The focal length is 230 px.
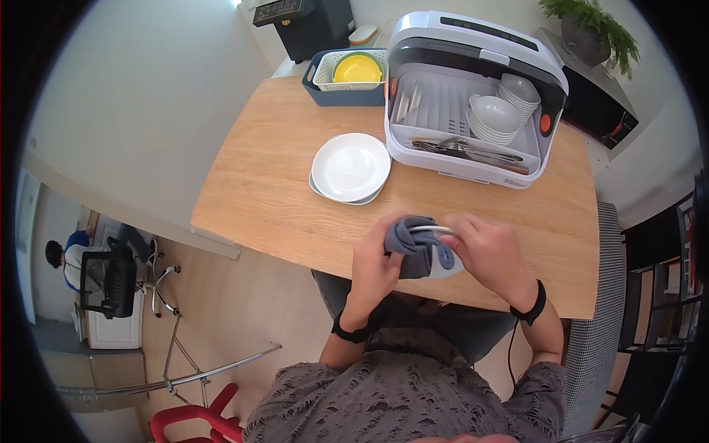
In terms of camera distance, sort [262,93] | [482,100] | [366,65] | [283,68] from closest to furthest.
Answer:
[482,100] → [366,65] → [262,93] → [283,68]

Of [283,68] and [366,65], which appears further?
[283,68]

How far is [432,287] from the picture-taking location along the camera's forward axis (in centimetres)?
42.7

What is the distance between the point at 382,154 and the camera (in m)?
0.49

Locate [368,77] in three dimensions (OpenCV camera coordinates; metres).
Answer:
(0.014, -0.404, 0.526)

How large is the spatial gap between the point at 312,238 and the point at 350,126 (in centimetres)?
31.2

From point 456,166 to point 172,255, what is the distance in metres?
2.35

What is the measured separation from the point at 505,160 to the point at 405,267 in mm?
331

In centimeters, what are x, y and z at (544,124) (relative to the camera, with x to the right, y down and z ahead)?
(41.4, -23.0, 35.2)

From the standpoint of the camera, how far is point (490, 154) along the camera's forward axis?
425 millimetres

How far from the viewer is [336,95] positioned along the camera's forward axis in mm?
530

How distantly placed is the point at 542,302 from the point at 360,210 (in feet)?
1.29

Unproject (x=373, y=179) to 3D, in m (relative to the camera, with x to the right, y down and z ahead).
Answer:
(0.023, -0.099, 0.483)

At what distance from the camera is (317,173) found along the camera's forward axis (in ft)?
1.65

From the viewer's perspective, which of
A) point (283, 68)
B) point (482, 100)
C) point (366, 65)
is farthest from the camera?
point (283, 68)

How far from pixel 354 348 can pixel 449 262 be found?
0.23m

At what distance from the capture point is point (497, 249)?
229 millimetres

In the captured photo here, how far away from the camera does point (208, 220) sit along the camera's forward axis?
55.7cm

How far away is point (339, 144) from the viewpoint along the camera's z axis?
508mm

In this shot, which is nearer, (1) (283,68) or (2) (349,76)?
(2) (349,76)

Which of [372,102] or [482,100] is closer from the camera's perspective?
[482,100]

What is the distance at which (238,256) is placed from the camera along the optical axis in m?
1.36

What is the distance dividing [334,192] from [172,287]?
2001mm
